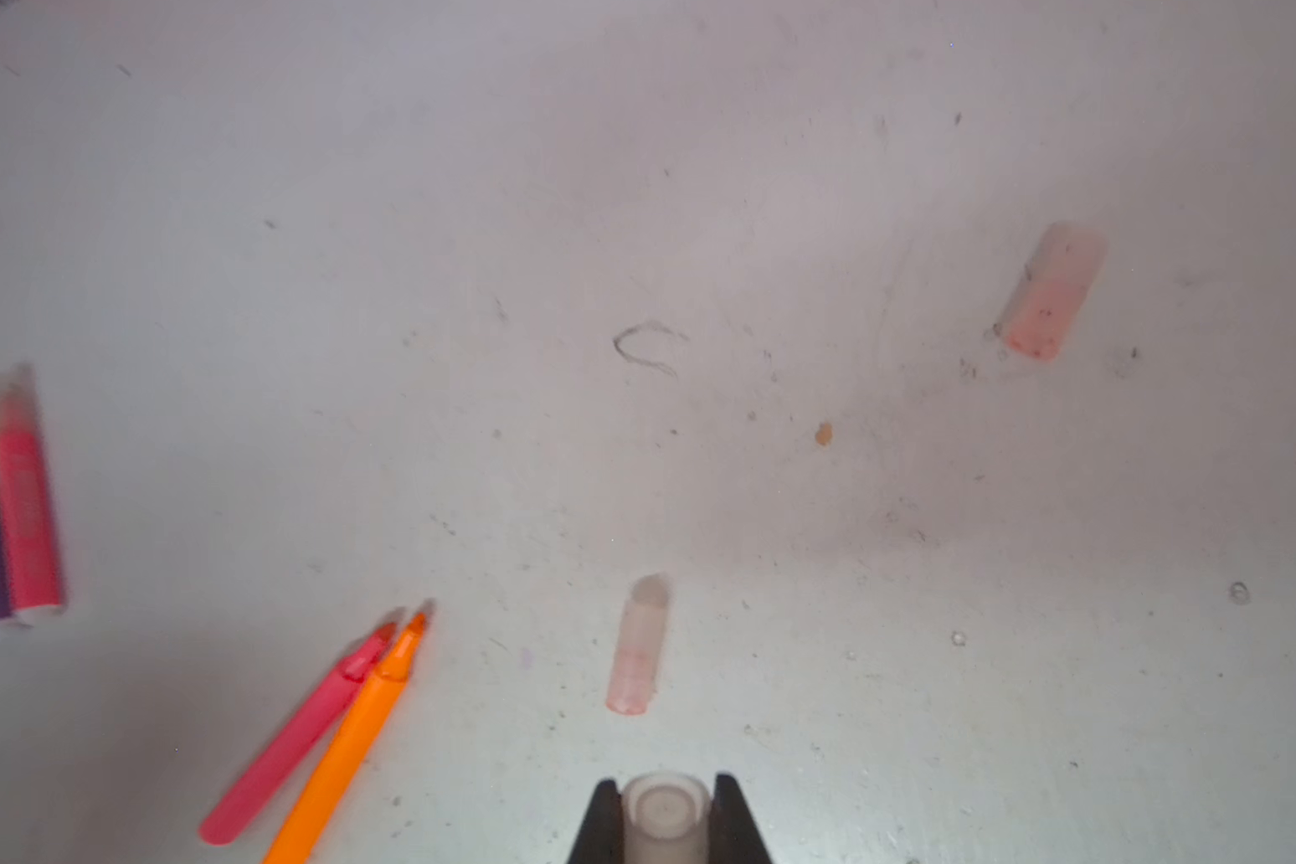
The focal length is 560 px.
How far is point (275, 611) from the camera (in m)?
0.256
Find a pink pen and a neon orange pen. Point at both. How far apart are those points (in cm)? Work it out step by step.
Pink pen: at (331, 701), depth: about 23.1 cm
Neon orange pen: at (381, 690), depth: about 22.4 cm
Difference across the image: about 2.5 cm
Depth difference = 23.1 - 22.4 = 0.7 cm
Distance = sqrt(difference across the image^2 + depth difference^2) = sqrt(2.5^2 + 0.7^2) = 2.6 cm
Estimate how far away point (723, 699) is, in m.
0.201
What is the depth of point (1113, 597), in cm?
17.4
